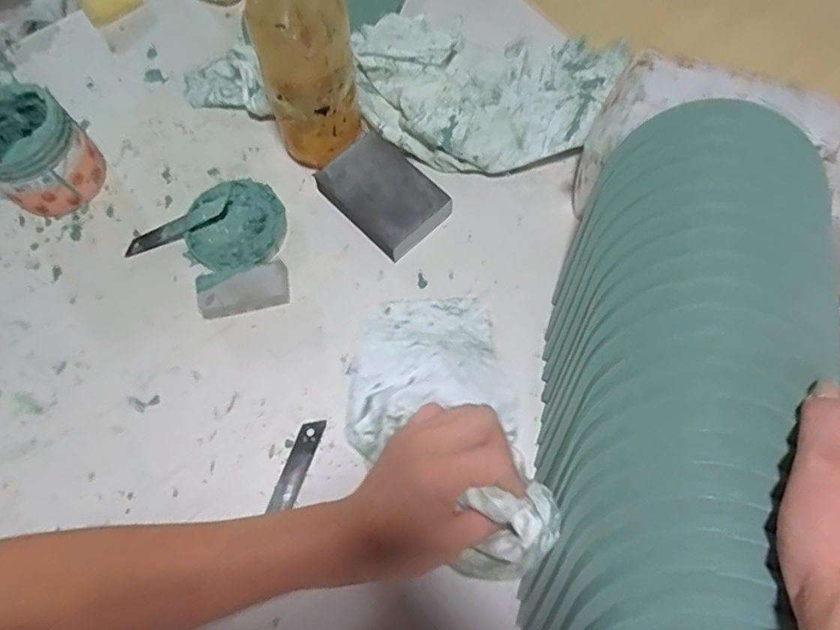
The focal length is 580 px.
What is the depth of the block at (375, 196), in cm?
49.5
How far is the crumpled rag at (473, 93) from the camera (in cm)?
51.5
